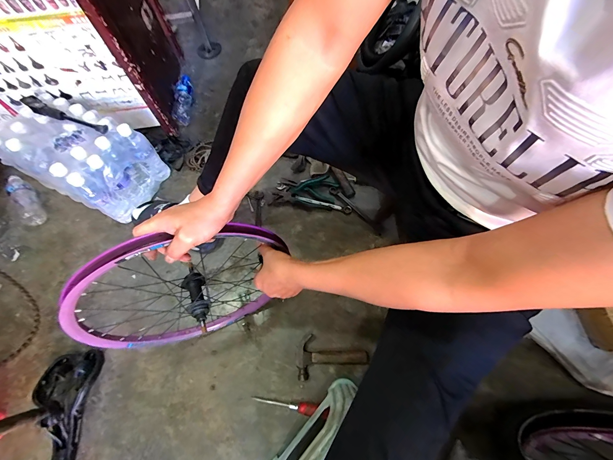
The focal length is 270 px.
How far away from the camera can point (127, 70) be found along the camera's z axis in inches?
29.44

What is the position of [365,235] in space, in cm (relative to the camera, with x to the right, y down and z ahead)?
(17.9, 1.6, 82.7)

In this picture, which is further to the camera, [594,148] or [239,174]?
[239,174]

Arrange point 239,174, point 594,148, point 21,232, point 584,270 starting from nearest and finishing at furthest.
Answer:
point 594,148 < point 584,270 < point 239,174 < point 21,232

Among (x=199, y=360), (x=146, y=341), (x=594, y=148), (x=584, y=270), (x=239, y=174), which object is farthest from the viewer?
(x=199, y=360)

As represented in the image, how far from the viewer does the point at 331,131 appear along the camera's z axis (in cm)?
53.0

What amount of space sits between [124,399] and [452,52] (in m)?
0.926

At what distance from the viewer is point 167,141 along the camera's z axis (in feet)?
3.218

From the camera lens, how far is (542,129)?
17.6cm

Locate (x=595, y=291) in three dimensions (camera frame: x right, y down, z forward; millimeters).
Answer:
(199, 42, 188)

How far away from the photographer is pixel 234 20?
4.265 feet

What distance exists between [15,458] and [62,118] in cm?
83.6

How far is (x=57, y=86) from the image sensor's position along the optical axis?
814 millimetres

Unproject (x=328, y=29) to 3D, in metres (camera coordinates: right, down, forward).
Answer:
(0.022, -0.203, 0.277)

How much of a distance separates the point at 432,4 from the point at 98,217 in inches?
40.72

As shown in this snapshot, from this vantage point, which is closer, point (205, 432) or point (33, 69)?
point (205, 432)

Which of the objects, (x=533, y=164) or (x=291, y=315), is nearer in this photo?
(x=533, y=164)

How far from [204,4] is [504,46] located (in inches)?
61.41

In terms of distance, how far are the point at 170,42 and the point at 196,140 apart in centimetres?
45.5

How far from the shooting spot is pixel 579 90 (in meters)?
0.144

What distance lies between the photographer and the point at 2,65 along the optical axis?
0.741 m

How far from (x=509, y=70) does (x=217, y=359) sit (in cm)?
77.6

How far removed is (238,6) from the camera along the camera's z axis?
135.0 centimetres
